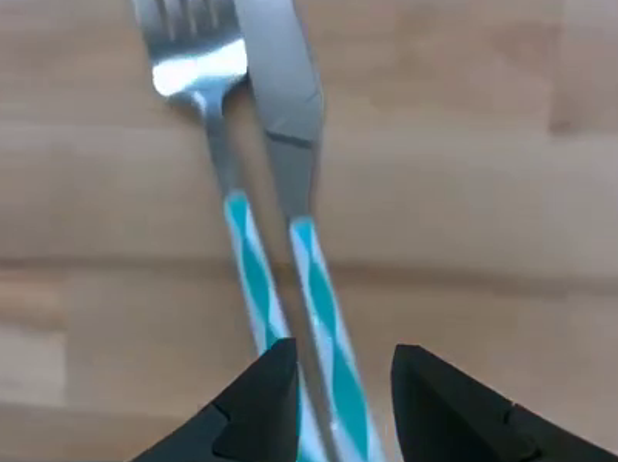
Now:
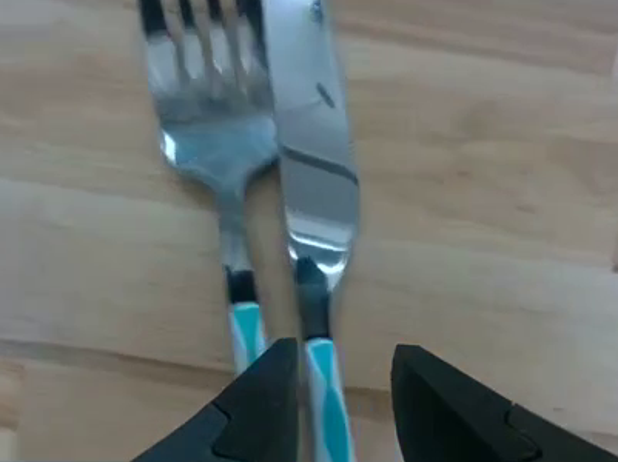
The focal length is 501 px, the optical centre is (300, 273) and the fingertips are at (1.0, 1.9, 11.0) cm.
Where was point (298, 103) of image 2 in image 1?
[259, 27]
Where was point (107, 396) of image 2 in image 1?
[134, 295]
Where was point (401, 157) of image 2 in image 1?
[354, 59]
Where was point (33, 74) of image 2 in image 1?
[46, 31]
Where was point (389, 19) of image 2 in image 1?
out of view
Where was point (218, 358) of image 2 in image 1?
[219, 249]
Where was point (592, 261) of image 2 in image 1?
[529, 126]
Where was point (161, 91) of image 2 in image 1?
[147, 27]
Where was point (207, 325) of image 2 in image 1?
[207, 224]
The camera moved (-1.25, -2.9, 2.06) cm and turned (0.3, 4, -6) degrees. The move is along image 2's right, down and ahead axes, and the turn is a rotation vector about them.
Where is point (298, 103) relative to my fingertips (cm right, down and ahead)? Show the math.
Same point in image 1: (259, 27)
Lens distortion: small
Corrected for the turn = (259, 27) rotated by (-0.3, -4, 6) degrees = (250, 24)
Shift in y = 24 - 103 = -79 px
Pixels from centre = 24 - 273 = -249 px
Depth = (focal length · move down - pixels from centre · move ahead) / shift = (501 · (-2.9) - (-249) · 2.06) / (-79) = (-1452.9 - (-512.94)) / (-79) = -939.96 / (-79) = 11.9 cm
Right of the camera = (x - centre x) · depth / focal length = (298 - 300) · 11.9 / 501 = 0.0 cm
Down from the camera = (y - centre y) · depth / focal length = (103 - 273) · 11.9 / 501 = -4.0 cm
From the fingertips = (right, down, depth) - fingertips = (0.0, -4.0, 11.9) - (1.0, 1.9, 11.0) = (-1.0, -5.9, 0.9) cm
Between the fingers? no
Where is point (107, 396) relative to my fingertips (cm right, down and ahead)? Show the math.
Same point in image 1: (134, 295)
Lens distortion: small
Corrected for the turn = (134, 295) rotated by (-0.3, -4, 6) degrees = (93, 278)
Shift in y = 278 - 396 = -118 px
Pixels from centre = 278 - 273 = 5 px
Depth = (focal length · move down - pixels from centre · move ahead) / shift = (501 · (-2.9) - 5 · 2.06) / (-118) = (-1452.9 - 10.3) / (-118) = -1463.2 / (-118) = 12.4 cm
Right of the camera = (x - centre x) · depth / focal length = (107 - 300) · 12.4 / 501 = -4.8 cm
Down from the camera = (y - centre y) · depth / focal length = (396 - 273) · 12.4 / 501 = 3.0 cm
From the fingertips = (right, down, depth) - fingertips = (-4.8, 3.0, 12.4) - (1.0, 1.9, 11.0) = (-5.8, 1.1, 1.4) cm
Between the fingers? no
